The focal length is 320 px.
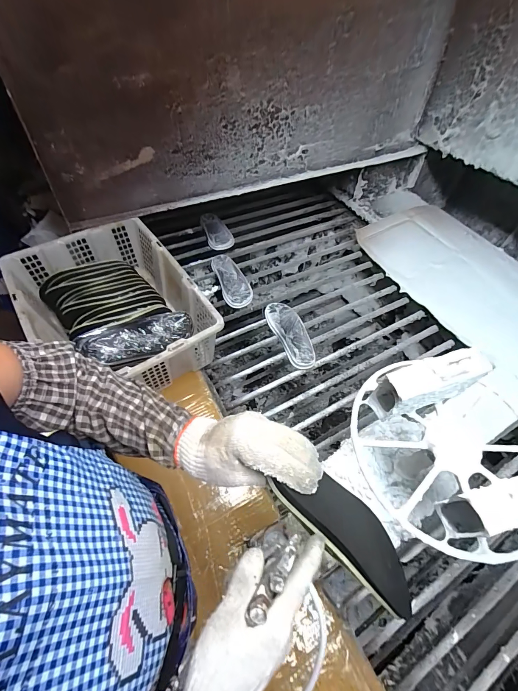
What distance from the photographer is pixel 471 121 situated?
106.3cm

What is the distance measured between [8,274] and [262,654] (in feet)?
2.94

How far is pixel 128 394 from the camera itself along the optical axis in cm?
40.5

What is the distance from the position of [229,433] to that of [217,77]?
2.858 feet

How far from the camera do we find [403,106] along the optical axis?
1.13m

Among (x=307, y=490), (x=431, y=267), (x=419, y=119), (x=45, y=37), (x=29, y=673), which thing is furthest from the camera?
(x=419, y=119)

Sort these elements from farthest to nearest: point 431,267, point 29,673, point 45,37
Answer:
point 431,267, point 45,37, point 29,673

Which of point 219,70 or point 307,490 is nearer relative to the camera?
point 307,490

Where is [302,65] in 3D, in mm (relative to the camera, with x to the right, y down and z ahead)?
(118, -751, 850)

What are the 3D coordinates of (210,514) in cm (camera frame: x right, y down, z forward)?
(-9.4, 32.4, 60.7)

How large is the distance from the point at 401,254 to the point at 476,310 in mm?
303

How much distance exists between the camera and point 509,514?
0.33 meters

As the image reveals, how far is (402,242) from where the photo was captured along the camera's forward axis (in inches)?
45.02

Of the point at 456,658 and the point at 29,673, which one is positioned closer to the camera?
the point at 29,673

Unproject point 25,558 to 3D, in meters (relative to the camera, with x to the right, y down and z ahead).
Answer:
(-0.155, 0.142, 0.210)

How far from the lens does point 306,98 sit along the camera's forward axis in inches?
35.22

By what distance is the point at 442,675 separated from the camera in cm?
78.3

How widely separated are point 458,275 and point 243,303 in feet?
2.37

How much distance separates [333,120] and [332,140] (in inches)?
2.49

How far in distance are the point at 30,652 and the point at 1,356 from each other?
252 mm

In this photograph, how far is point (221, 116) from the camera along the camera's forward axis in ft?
2.70

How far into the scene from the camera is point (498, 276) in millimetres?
1054

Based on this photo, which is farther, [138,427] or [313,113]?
[313,113]
